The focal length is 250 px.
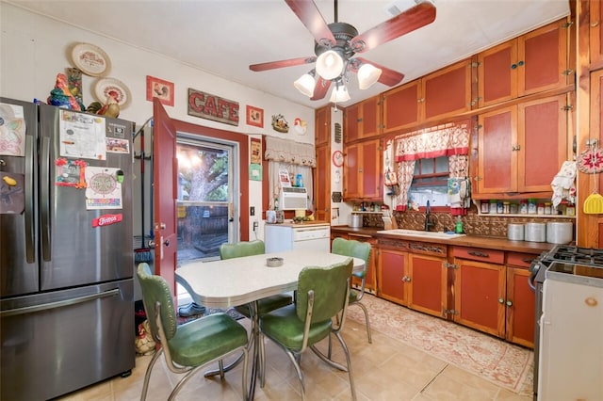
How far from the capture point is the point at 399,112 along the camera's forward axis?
133 inches

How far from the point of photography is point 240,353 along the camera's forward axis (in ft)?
6.75

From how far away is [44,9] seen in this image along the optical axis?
6.76 feet

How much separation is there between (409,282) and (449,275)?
464mm

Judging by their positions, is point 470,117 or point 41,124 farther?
point 470,117

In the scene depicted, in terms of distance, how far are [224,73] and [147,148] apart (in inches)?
52.1

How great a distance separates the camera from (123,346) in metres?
1.82

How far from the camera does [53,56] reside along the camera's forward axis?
2.16 m

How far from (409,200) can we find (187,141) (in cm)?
310

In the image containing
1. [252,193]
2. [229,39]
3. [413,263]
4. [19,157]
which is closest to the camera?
[19,157]

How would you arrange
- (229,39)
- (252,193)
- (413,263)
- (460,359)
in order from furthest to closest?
(252,193) → (413,263) → (229,39) → (460,359)

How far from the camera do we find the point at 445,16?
6.94ft

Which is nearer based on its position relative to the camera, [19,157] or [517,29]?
[19,157]

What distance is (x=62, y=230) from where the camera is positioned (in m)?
1.60

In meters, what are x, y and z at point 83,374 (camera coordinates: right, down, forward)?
(-1.47, 1.17, 1.66)

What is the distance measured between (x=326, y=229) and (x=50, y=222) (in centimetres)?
293

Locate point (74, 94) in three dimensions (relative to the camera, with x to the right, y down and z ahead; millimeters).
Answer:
(-1837, -859, 2000)

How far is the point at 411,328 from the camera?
2.47 metres

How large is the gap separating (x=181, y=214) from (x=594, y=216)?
386 cm

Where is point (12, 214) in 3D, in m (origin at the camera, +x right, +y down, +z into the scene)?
(-1.72, 0.08, 1.47)

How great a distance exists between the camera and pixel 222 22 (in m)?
2.18

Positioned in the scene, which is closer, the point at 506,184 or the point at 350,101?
the point at 506,184

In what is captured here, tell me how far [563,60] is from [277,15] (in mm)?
2528
